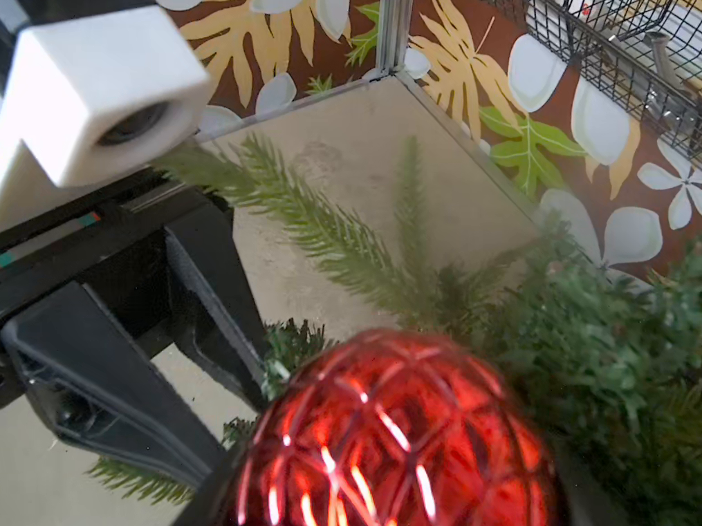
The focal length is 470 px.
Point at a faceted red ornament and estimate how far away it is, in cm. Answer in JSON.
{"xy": [401, 497], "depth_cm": 6.1}
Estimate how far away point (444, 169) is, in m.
0.667
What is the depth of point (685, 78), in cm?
42.1
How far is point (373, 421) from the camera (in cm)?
6.6
